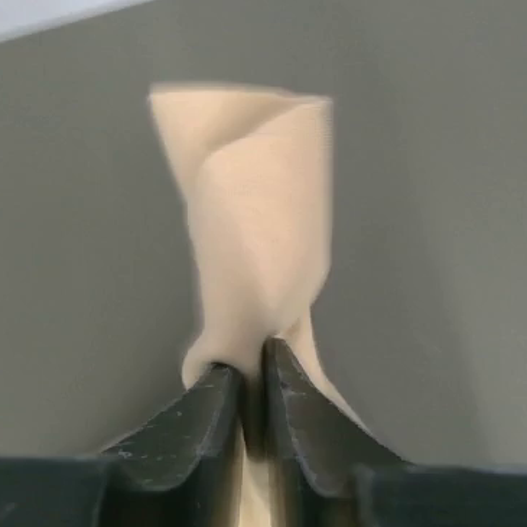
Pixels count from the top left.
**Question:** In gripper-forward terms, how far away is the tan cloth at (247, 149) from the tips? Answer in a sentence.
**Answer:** Counting only the direction the gripper points, the tan cloth at (247, 149) is ahead of the jaw tips by 1.7 in.

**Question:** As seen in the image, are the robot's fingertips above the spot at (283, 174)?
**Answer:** No.

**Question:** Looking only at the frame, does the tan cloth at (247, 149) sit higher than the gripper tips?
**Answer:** Yes.

